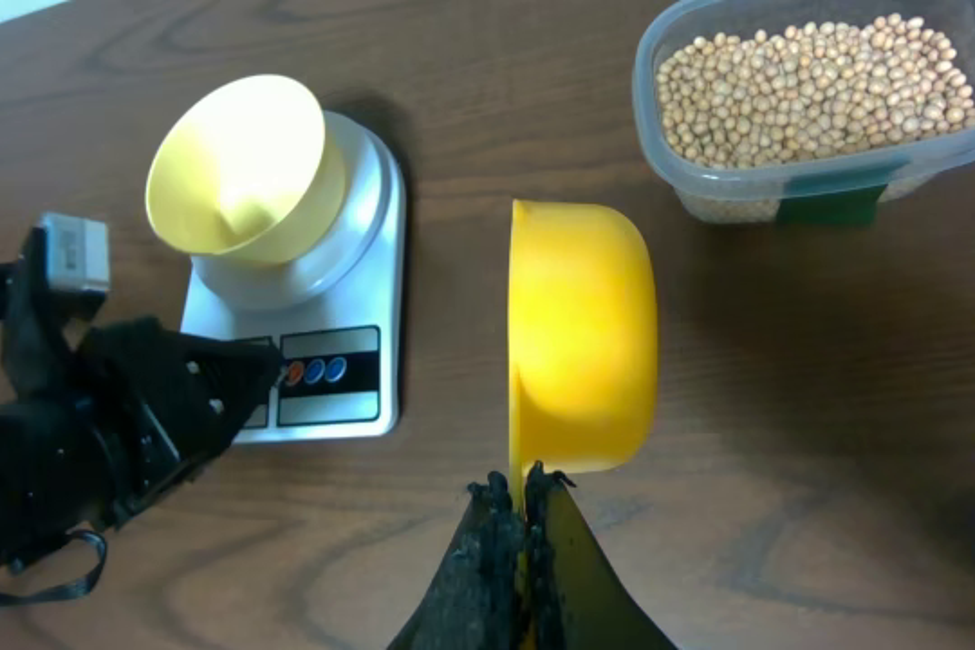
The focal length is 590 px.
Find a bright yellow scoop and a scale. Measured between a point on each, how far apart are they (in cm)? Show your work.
Bright yellow scoop: at (584, 304), depth ≈ 10.1 cm
Scale: at (315, 306), depth ≈ 35.4 cm
Gap in the image plane ≈ 12.8 cm
Depth gap = 35.4 - 10.1 = 25.3 cm
Distance = sqrt(gap in the image plane^2 + depth gap^2) = sqrt(12.8^2 + 25.3^2) = 28.4 cm
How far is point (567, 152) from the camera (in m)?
0.371
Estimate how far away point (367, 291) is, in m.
0.348
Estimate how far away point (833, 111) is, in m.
0.276
